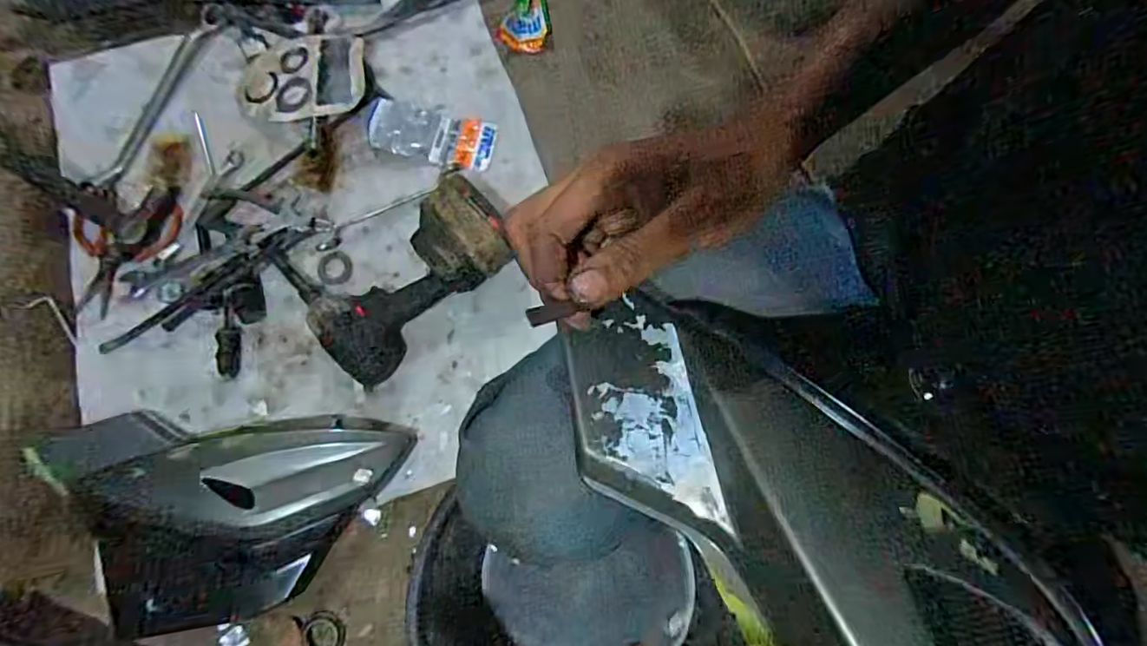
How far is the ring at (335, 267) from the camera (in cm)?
74.3
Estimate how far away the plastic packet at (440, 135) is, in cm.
78.6
